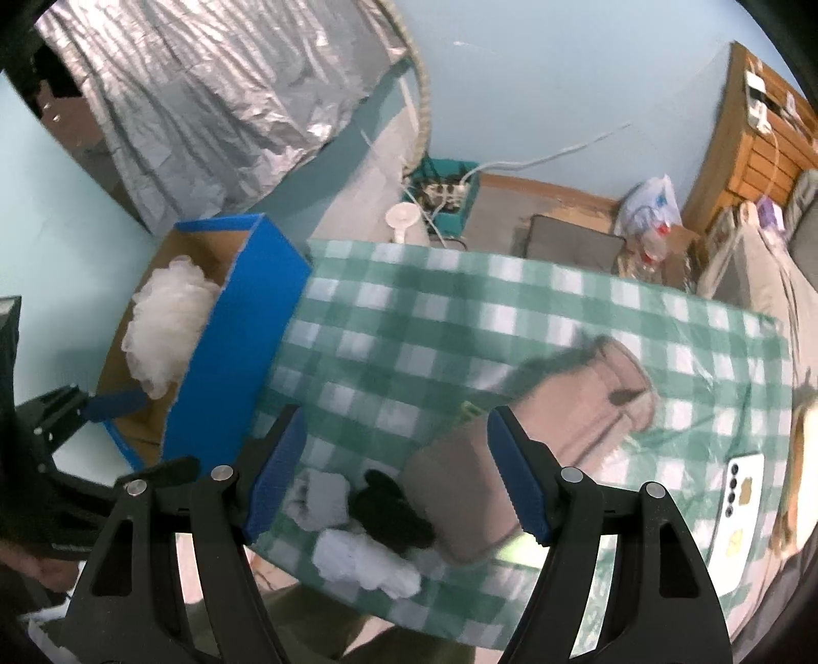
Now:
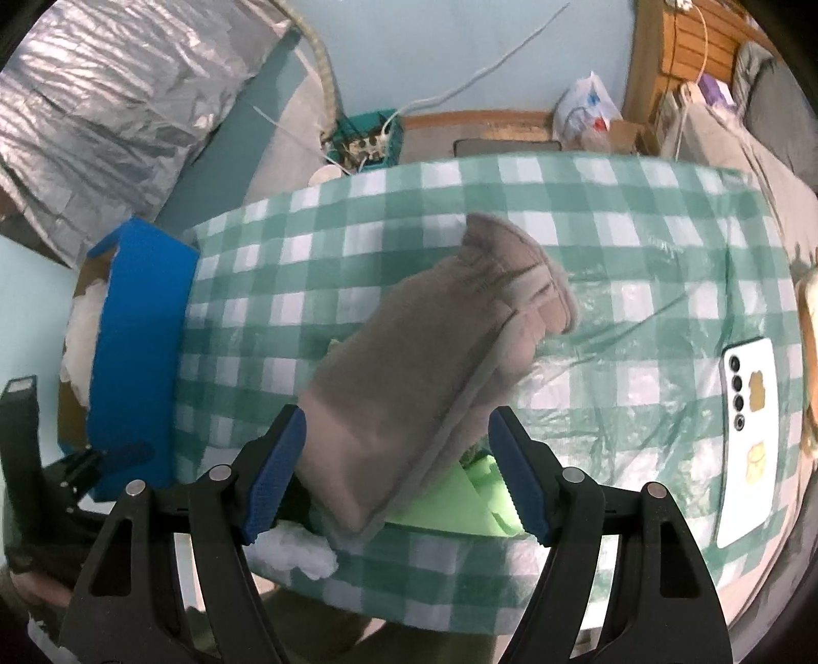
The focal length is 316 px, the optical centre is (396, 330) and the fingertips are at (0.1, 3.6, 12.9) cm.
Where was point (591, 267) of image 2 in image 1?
[658, 385]
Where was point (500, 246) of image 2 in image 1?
[620, 367]
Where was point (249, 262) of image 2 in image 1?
[376, 301]
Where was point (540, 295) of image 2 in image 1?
[636, 407]
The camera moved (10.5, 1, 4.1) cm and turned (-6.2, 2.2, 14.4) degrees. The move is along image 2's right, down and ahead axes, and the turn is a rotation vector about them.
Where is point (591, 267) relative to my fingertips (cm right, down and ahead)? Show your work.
In image 1: (658, 385)
Lens distortion: too large to triangulate
Depth by eye ≈ 18.8 cm
Right of the camera ≈ 13.8 cm
Down from the camera ≈ -4.4 cm
Offset = (right, down, depth) − fingertips = (13.8, -4.4, 18.8) − (0.1, 3.6, 12.9) = (13.7, -8.0, 5.9) cm
Between the fingers? no
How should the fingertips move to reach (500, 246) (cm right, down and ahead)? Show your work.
In image 1: (620, 367)
Lens distortion: too large to triangulate
Depth by eye ≈ 15.0 cm
Right of the camera ≈ 5.3 cm
Down from the camera ≈ -4.3 cm
Offset = (right, down, depth) − fingertips = (5.3, -4.3, 15.0) − (0.1, 3.6, 12.9) = (5.2, -7.9, 2.1) cm
Between the fingers? no
